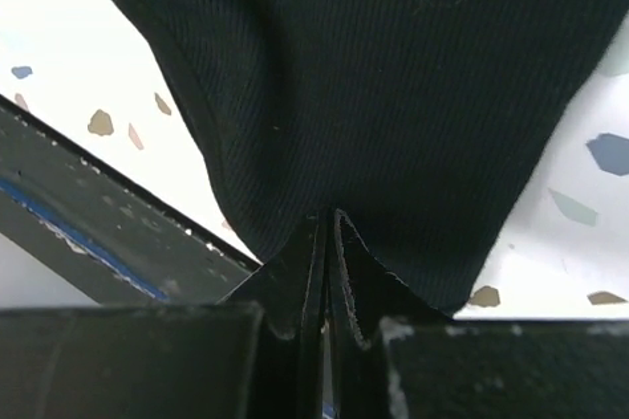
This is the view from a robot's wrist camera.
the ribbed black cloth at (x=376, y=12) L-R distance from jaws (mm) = 12 to the right
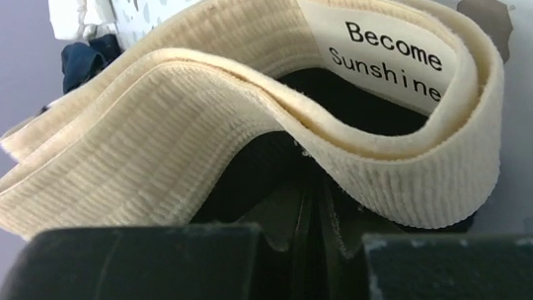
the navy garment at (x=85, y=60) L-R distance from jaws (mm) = 228 to the left
